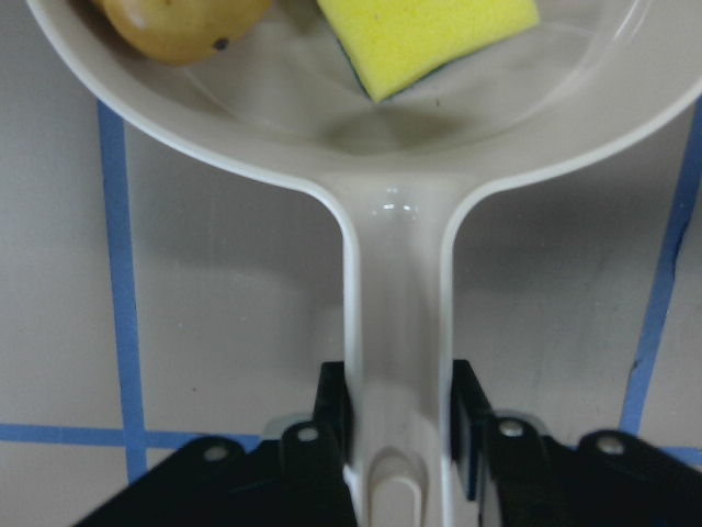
In this photo, does point (653, 222) lie less than 10 cm from the point the shot was taken from? True or false?
False
What's the range from the camera to point (218, 195)? Answer in cm.
21.3
Need the closer of point (328, 326) and point (444, 126) to the camera.
point (444, 126)
Depth check: is point (292, 220) in front of point (58, 486) from the camera's point of view? True or false?
True
Report the depth value at point (506, 378). Answer in cm.
24.0
Estimate, in the real 3D scene, the distance from point (444, 126) to point (653, 222). Answer in cm.
10.4
